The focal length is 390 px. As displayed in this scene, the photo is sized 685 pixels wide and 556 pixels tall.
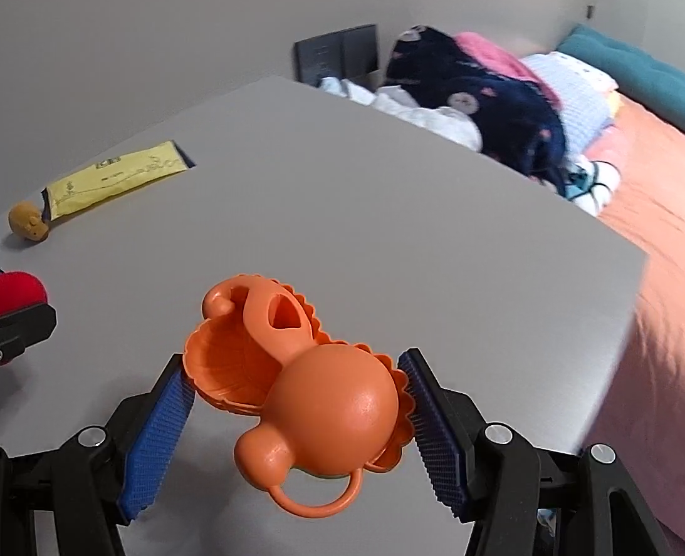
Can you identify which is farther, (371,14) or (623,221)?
(623,221)

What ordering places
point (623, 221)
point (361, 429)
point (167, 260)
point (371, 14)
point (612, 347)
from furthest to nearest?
1. point (623, 221)
2. point (371, 14)
3. point (167, 260)
4. point (612, 347)
5. point (361, 429)

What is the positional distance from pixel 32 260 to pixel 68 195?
0.067 meters

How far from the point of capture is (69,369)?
193 mm

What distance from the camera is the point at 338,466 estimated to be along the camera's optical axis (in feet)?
0.291

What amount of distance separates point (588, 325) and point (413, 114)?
1.077 ft

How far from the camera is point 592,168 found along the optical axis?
0.666 meters

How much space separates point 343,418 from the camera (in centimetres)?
9.0

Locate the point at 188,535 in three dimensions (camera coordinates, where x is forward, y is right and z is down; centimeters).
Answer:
(14.0, -6.7, 12.2)

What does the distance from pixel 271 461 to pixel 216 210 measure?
0.240m

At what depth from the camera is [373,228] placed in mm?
272

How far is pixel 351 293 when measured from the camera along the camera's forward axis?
23.5 centimetres

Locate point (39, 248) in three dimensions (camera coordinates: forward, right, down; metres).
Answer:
(0.262, -0.265, -0.024)

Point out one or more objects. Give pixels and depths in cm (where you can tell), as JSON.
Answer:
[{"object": "teal cushion", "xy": [684, 105]}, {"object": "bed", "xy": [684, 330]}, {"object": "orange plastic toy", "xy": [296, 380], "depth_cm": 9.4}]

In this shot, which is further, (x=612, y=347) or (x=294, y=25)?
(x=294, y=25)

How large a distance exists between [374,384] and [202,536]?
4.89 inches

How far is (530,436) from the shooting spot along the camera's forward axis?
6.80 inches

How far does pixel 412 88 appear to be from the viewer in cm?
53.2
